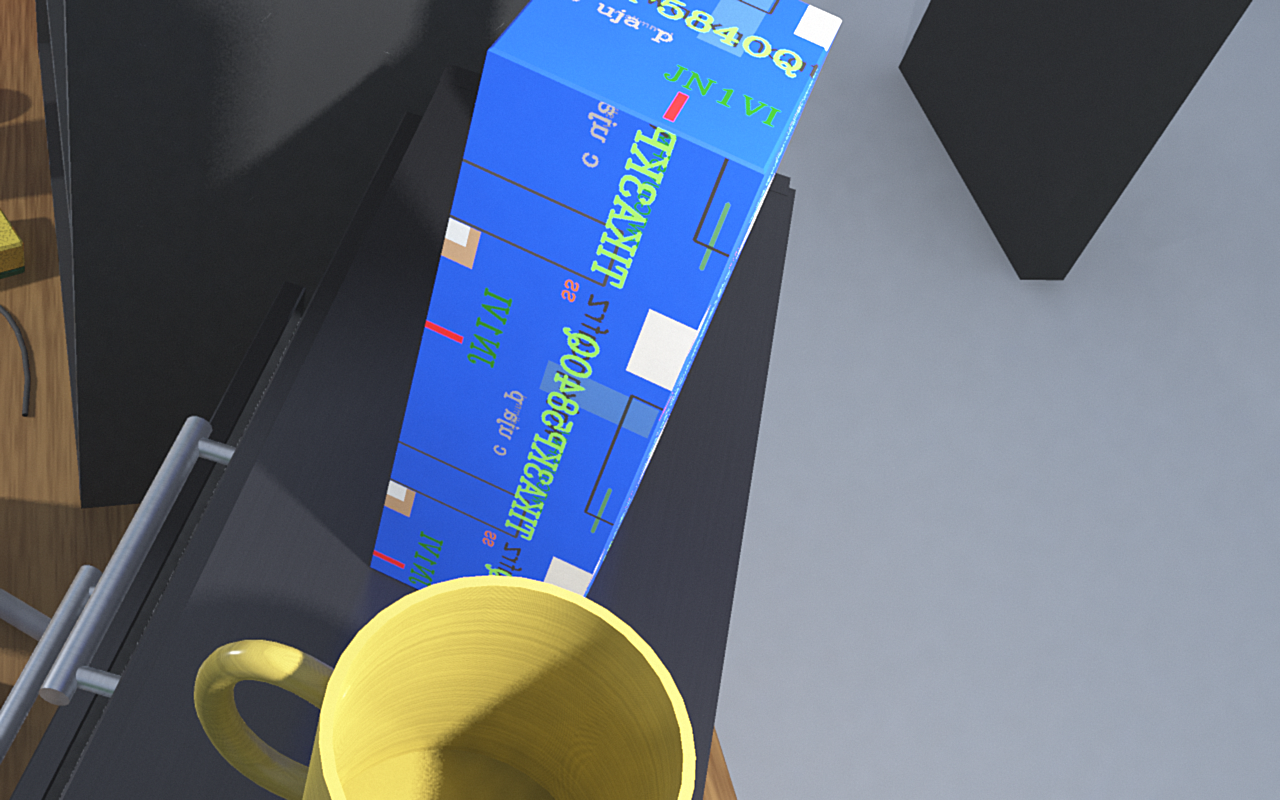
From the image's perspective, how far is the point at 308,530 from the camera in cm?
47.5

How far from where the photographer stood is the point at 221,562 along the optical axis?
0.458 metres

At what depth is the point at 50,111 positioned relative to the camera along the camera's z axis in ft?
3.738

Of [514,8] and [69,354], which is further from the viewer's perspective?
[69,354]

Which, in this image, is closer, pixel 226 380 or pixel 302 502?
pixel 302 502

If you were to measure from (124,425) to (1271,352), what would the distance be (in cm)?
232.8

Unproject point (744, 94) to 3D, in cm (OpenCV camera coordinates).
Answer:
(2.5, -7.2, 33.6)

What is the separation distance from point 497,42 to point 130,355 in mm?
579

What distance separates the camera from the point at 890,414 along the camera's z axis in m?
2.269

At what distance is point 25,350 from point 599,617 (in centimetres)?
75.8

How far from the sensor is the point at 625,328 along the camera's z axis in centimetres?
36.3

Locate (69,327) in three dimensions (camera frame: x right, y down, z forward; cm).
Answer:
(-40.3, -5.1, 100.3)

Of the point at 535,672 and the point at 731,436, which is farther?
the point at 731,436

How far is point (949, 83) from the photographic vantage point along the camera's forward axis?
278.5 cm

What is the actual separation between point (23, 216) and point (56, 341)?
0.429ft

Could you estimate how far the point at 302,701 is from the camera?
43.4cm

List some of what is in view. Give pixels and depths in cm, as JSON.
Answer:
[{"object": "box", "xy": [585, 272], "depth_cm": 35.5}]

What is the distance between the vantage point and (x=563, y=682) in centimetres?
39.4
